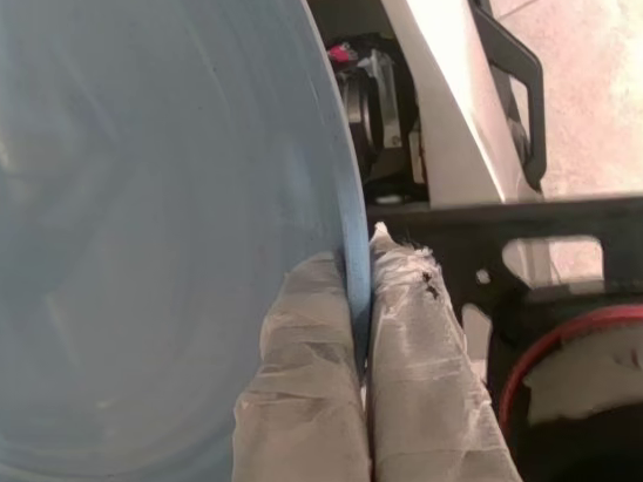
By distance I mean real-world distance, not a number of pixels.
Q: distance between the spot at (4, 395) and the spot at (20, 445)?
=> 15 mm.
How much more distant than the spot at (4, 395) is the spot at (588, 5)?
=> 797 mm.
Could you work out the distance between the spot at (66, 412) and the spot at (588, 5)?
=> 965 mm.
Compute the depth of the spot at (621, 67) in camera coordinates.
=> 1020 mm.
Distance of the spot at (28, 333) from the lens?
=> 203 mm.
